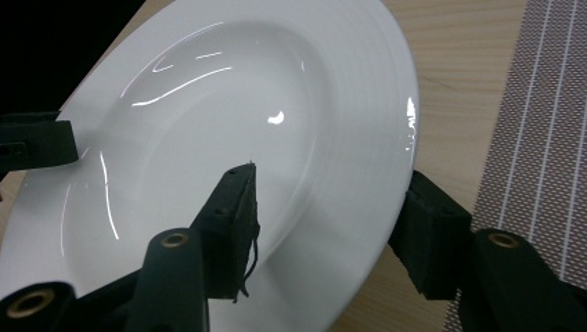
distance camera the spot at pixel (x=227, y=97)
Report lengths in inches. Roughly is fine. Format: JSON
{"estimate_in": 7}

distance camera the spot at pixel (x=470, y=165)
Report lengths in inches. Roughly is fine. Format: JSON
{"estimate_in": 7}

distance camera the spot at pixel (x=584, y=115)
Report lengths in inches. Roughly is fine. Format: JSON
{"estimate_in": 6}

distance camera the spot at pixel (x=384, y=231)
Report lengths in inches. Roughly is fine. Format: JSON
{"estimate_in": 3}

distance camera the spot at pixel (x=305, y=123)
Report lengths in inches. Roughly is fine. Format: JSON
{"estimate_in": 5}

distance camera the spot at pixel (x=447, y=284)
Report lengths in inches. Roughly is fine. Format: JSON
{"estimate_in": 3}

